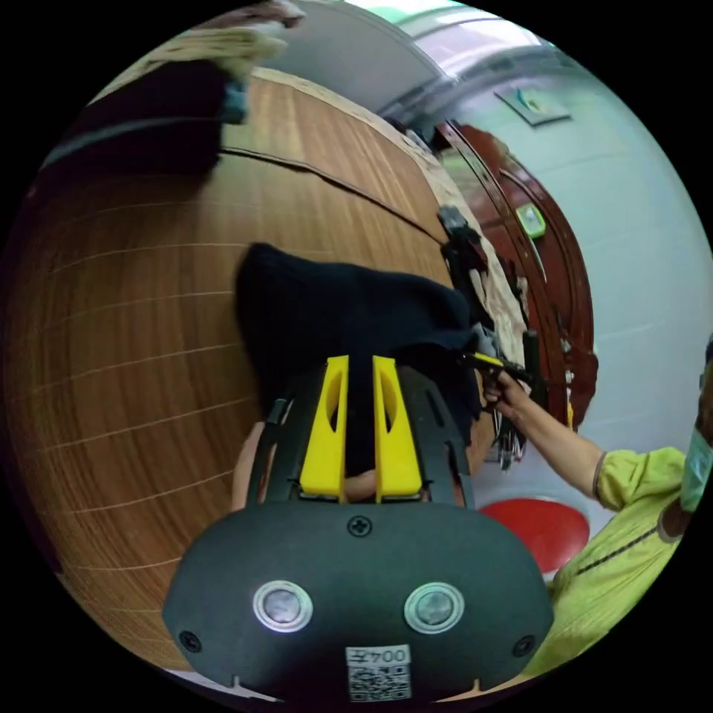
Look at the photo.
1. i need the depth for the surface at <278, 489>
Roughly is fine.
60 mm
2. At what distance from the camera does the surface at <402, 474> appear? Roughly is fine.
66 mm
3. Which one's nearer, the surface at <282, 459> or the surface at <391, 536>?
the surface at <391, 536>
4. Distance of the surface at <285, 535> from the lens? Roughly is fine.
43 mm
5. How far from the surface at <327, 541> is the surface at <285, 535>? Roughly is fine.
12 mm
